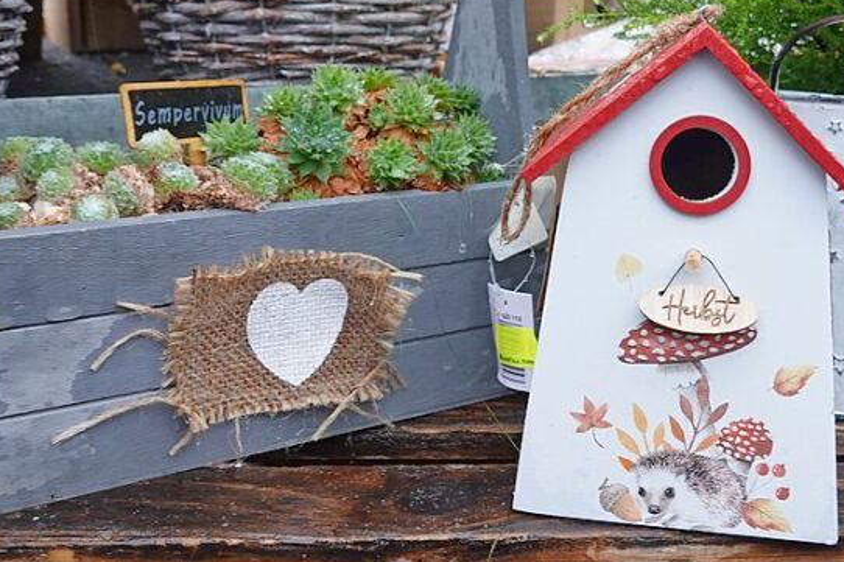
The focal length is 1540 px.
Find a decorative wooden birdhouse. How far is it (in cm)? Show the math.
Position in the image: (689, 305)
Opposite edges: (682, 525), (689, 24)
Apparent size = √((689 - 682)² + (525 - 24)²) = 501 px
Real size ≈ 22.4 cm
Depth = focal length · real size / apparent size = 1540 · 22.4 / 501 = 68.9 cm
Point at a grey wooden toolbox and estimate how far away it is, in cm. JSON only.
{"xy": [80, 273], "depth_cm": 66.7}
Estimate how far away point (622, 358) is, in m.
0.685
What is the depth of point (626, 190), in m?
0.689
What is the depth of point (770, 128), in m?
0.689
